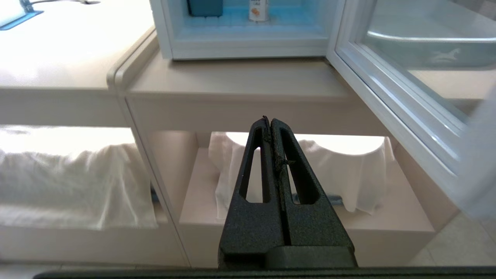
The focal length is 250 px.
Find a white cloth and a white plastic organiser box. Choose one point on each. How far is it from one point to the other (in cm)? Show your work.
White cloth: pixel (74, 180), depth ≈ 79.8 cm
White plastic organiser box: pixel (226, 36), depth ≈ 52.6 cm
Gap across the image ≈ 61.7 cm
Depth gap = 79.8 − 52.6 = 27.2 cm
Distance = √(gap across the image² + depth gap²) = √(61.7² + 27.2²) = 67.4 cm
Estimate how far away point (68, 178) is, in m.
0.796
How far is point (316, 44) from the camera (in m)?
0.524
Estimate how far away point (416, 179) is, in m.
0.884
